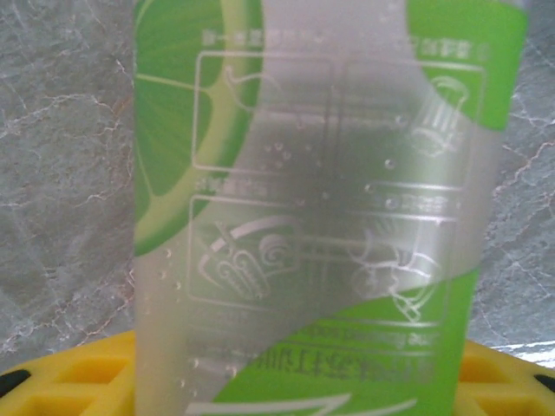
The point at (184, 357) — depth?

About 0.054 meters.

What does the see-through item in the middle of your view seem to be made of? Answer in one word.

Plastic

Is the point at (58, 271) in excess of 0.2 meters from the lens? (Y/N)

N.

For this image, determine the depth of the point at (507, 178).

About 0.093 meters.

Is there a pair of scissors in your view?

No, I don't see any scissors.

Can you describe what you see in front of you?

A translucent bottle with bright green printing, including a citrus slice and small white line drawings in boxes, fills the middle of the view. Its printing appears upside down, and there are small bubbles or droplets on it. Yellow gripper parts show at the bottom, and behind everything is a grey surface with pale veins.

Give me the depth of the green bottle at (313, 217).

About 0.051 meters.

